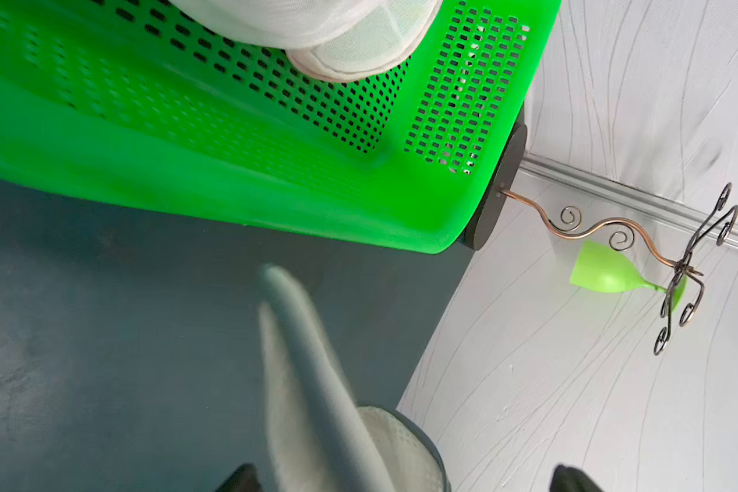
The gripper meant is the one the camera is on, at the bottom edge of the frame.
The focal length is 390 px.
Aiming the tool tip at the green basket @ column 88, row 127 without moving forward requires 8.4 centimeters to the left and 7.2 centimeters up.
